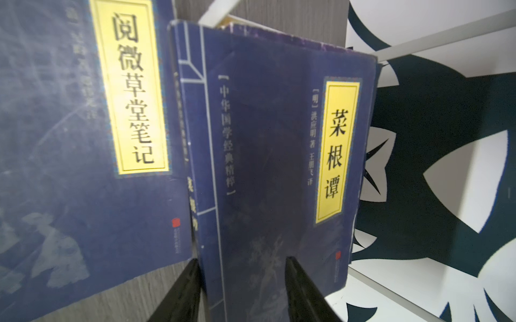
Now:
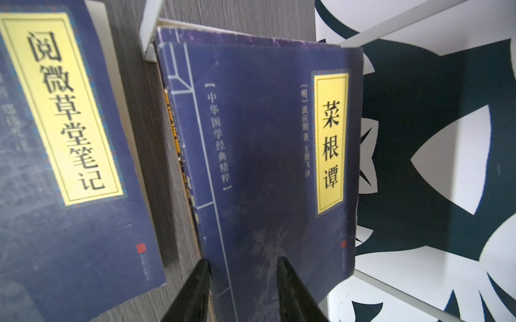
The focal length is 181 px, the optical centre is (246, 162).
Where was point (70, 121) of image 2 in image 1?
[135, 98]
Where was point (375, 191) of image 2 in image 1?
[384, 200]
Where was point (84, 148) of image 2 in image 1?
[142, 124]
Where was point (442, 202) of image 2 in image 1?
[449, 219]
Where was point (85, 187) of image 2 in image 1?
[138, 160]
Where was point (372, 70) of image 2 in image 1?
[396, 83]
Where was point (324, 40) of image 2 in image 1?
[352, 48]
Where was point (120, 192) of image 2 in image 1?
[166, 169]
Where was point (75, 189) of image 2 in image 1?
[129, 160]
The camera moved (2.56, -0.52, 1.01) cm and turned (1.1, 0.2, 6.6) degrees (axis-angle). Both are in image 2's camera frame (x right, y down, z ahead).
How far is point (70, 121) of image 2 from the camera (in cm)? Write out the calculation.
In image 1: (135, 98)
Lens distortion: small
Without the rotation = (135, 98) rotated by (-1.1, -0.2, -6.6) degrees = (128, 115)
Disparity in x = 128 − 70 = 58 px
Pixels from centre = 128 − 246 = -118 px
Depth = (focal length × move right − pixels from centre × move ahead) / disparity = (181 × 2.56 − (-118) × 1.01) / 58 = (463.36 − (-119.18)) / 58 = 582.54 / 58 = 10.0 cm
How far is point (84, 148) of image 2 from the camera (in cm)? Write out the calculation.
In image 1: (142, 124)
Lens distortion: small
Without the rotation = (142, 124) rotated by (-1.1, -0.2, -6.6) degrees = (138, 140)
Disparity in x = 138 − 84 = 54 px
Pixels from centre = 138 − 246 = -108 px
Depth = (focal length × move right − pixels from centre × move ahead) / disparity = (181 × 2.56 − (-108) × 1.01) / 54 = (463.36 − (-109.08)) / 54 = 572.44 / 54 = 10.6 cm
